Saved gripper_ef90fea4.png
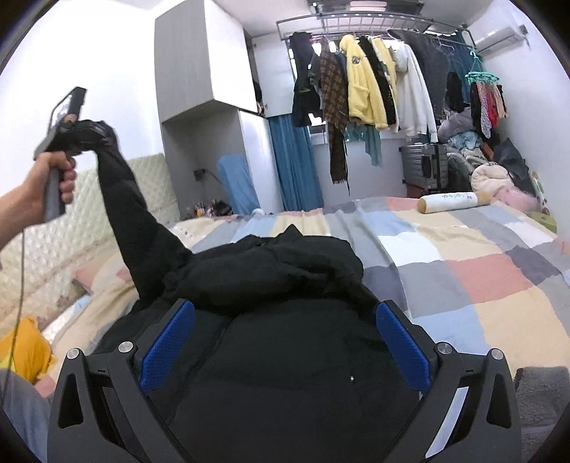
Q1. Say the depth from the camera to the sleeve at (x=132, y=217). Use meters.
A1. 0.375 m

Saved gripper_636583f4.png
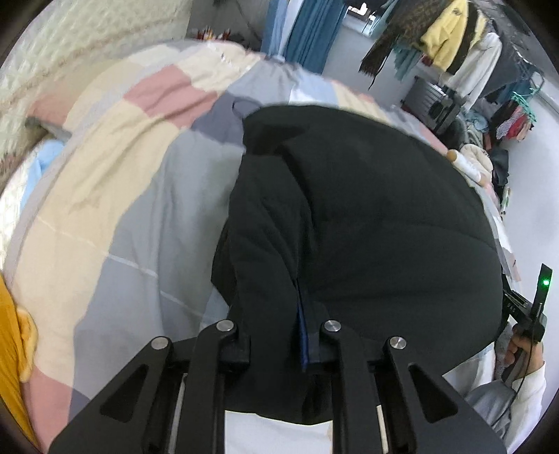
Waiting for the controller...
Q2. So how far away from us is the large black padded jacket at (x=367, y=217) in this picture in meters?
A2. 0.128 m

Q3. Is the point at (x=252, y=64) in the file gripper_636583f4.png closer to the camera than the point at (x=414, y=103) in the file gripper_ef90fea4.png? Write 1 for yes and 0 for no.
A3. 1

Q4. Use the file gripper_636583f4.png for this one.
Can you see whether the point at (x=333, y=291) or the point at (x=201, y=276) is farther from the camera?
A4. the point at (x=201, y=276)

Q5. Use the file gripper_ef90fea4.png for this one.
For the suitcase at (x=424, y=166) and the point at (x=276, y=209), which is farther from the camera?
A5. the point at (x=276, y=209)

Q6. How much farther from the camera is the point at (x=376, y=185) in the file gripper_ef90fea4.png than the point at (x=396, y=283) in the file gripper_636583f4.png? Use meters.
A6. 2.074 m

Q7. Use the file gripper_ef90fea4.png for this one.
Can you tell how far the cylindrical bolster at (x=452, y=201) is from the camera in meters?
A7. 0.682 m

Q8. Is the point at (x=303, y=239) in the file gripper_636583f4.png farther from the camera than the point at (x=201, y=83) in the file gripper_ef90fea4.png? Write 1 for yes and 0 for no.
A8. 0

